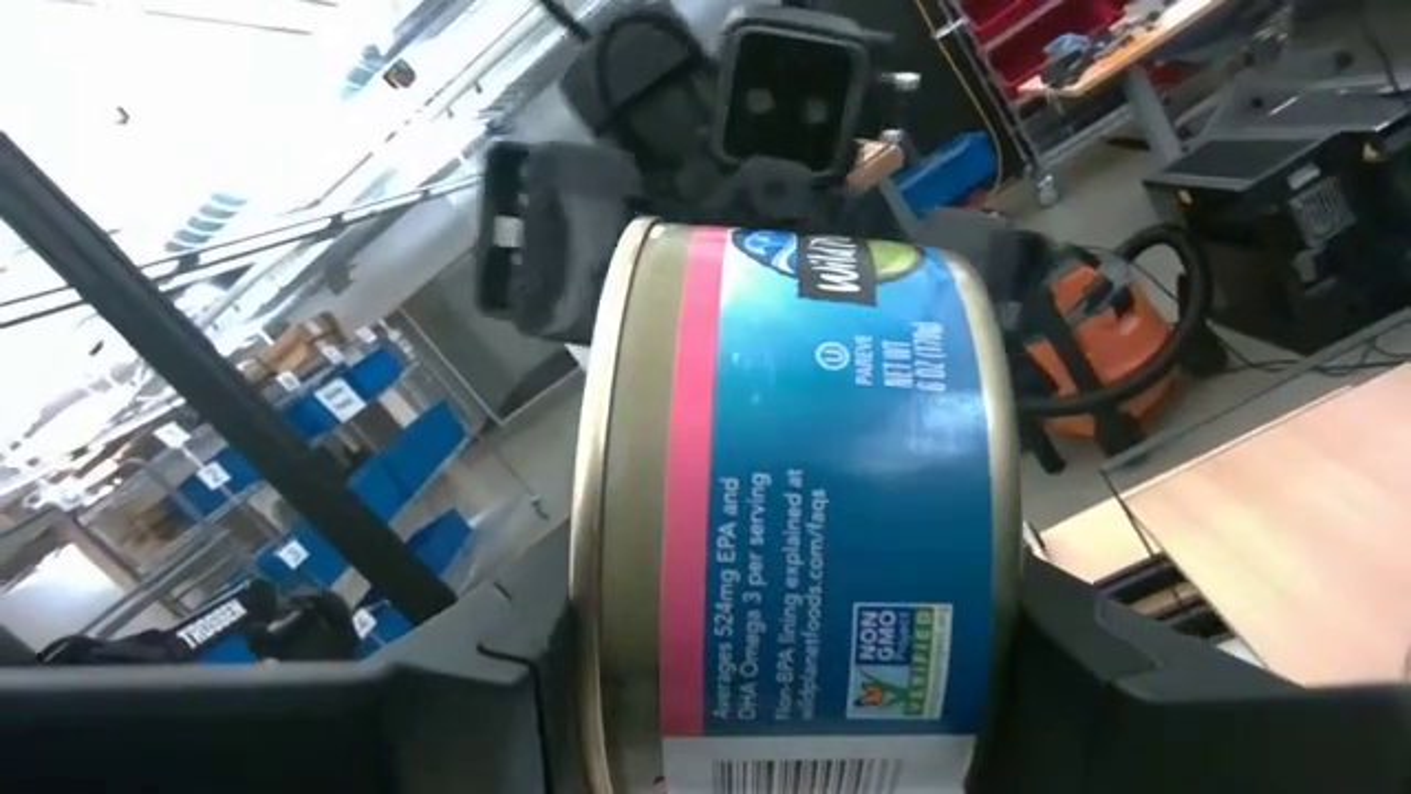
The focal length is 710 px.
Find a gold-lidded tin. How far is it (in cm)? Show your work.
Position in the image: (644, 378)
Edge pixels: (574, 506), (1017, 506)
Apparent size = 1017 - 574 = 443 px
Physical size ~ 4.5 cm
Depth = focal length * physical size / apparent size = 710 * 4.5 / 443 = 7.2 cm
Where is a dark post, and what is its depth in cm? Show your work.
Position in the image: (40, 212)
Edge pixels: (190, 405), (230, 364)
Apparent size = sqrt((230 - 190)**2 + (405 - 364)**2) = 57 px
Physical size ~ 4.1 cm
Depth = focal length * physical size / apparent size = 710 * 4.1 / 57 = 51.1 cm
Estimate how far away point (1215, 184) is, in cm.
185.6
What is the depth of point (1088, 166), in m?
3.909
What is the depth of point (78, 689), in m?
0.034
